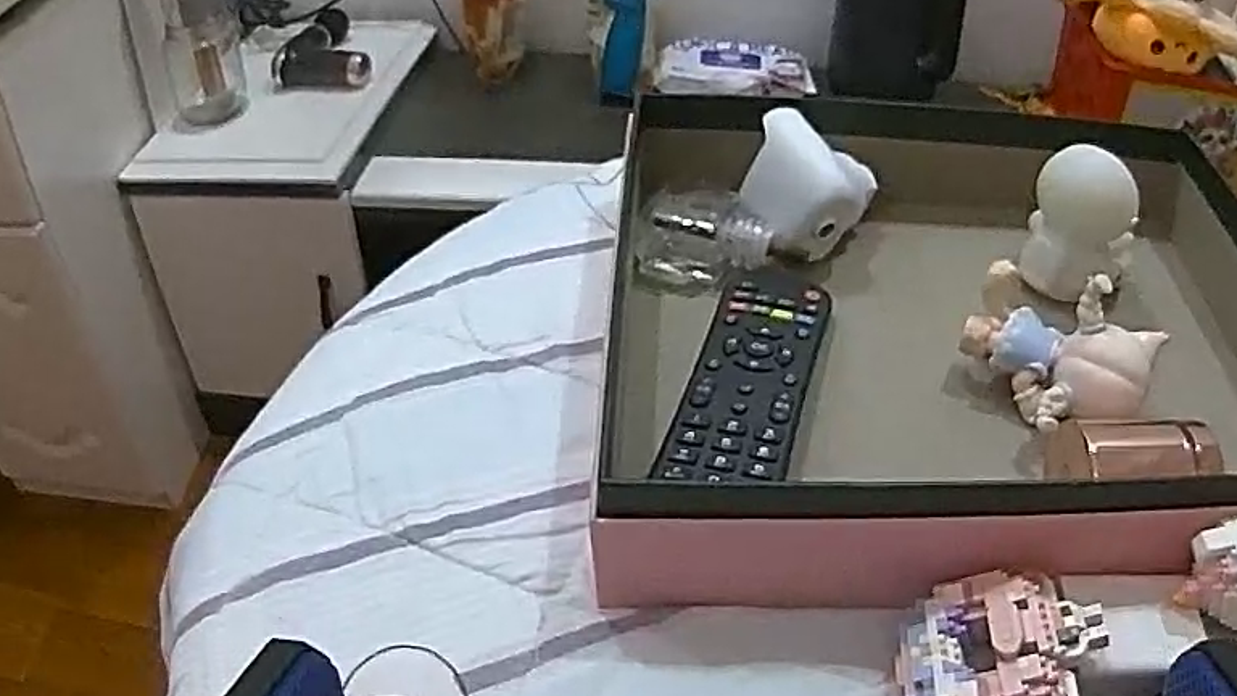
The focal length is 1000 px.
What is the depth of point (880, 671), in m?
0.298
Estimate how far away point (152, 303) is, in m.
1.084
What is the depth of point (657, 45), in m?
1.272
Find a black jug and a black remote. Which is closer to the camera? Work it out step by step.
Black jug: pixel (897, 26), depth ≈ 109.9 cm
Black remote: pixel (736, 418), depth ≈ 35.0 cm
Compare the depths: 35.0 < 109.9
Answer: black remote
